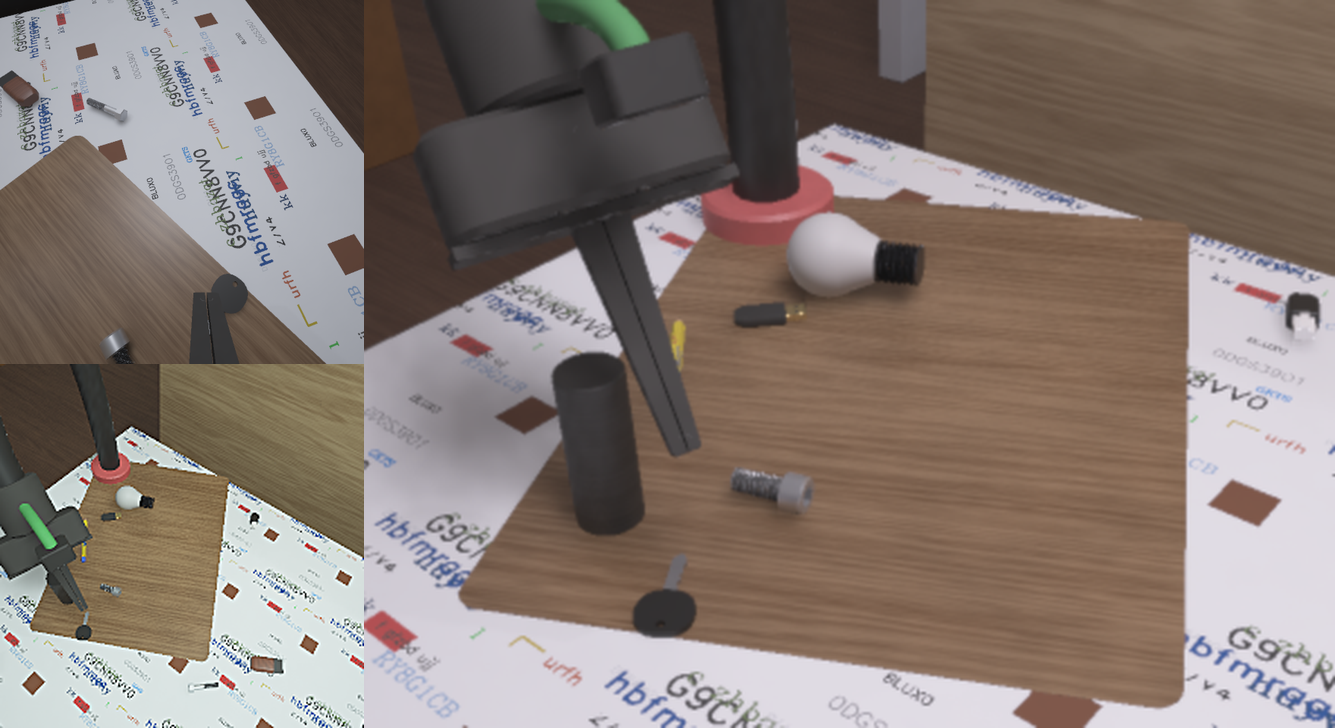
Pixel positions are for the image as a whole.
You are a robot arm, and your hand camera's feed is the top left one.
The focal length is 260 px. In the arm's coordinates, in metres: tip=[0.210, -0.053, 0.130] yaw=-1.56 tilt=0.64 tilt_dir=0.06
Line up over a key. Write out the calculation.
Key: at (231, 292)
Spot straight below the gripper: (203, 299)
Gap right in the picture ≈ 0.021 m
Gap up in the picture ≈ 0.005 m
Picture right, in the arm's axes = (cos(yaw), sin(yaw)) = (cos(-1.56), sin(-1.56)) = (0.011, -1.000)
Picture up, in the arm's axes = (-sin(yaw), cos(yaw)) = (1.000, 0.011)
Move = gap right × picture right + gap up × picture up = 0.021 × (0.011, -1.000) + 0.005 × (1.000, 0.011) = (0.005, -0.021) m
New position = tip + move = (0.210, -0.053) + (0.005, -0.021) = (0.215, -0.074) m
Distance to move = √(0.005² + (-0.021)²) = 0.022 m
Already lined up (within 0.02 m)? 0.022 ≥ 0.02, so no
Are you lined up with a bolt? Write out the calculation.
Bolt: at (116, 346)
Spot straight below the gripper: (203, 299)
Gap right in the picture ≈ -0.059 m
Gap up in the picture ≈ -0.029 m
Picture right, in the arm's axes = (cos(yaw), sin(yaw)) = (cos(-1.56), sin(-1.56)) = (0.011, -1.000)
Picture up, in the arm's axes = (-sin(yaw), cos(yaw)) = (1.000, 0.011)
Move = gap right × picture right + gap up × picture up = -0.059 × (0.011, -1.000) + (-0.029) × (1.000, 0.011) = (-0.030, 0.059) m
New position = tip + move = (0.210, -0.053) + (-0.030, 0.059) = (0.180, 0.006) m
Distance to move = √((-0.030)² + 0.059²) = 0.066 m
Lined up (within 0.02 m)? 0.066 ≥ 0.02, so no
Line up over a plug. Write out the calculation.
Plug: at (18, 88)
Spot straight below the gripper: (203, 299)
Gap right in the picture ≈ -0.204 m
Gap up in the picture ≈ 0.214 m
Picture right, in the arm's axes = (cos(yaw), sin(yaw)) = (cos(-1.56), sin(-1.56)) = (0.011, -1.000)
Picture up, in the arm's axes = (-sin(yaw), cos(yaw)) = (1.000, 0.011)
Move = gap right × picture right + gap up × picture up = -0.204 × (0.011, -1.000) + 0.214 × (1.000, 0.011) = (0.212, 0.206) m
New position = tip + move = (0.210, -0.053) + (0.212, 0.206) = (0.422, 0.153) m
Distance to move = √(0.212² + 0.206²) = 0.296 m
Already lined up (within 0.02 m)? 0.296 ≥ 0.02, so no
